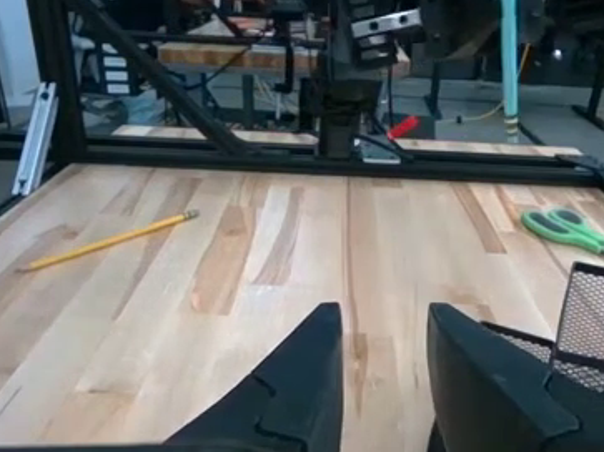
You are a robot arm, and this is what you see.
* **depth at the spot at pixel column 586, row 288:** 12.7 in
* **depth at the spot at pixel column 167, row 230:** 22.8 in
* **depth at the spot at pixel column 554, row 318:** 17.4 in
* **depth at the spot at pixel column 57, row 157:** 29.0 in
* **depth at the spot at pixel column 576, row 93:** 177.7 in
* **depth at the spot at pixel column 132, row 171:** 28.6 in
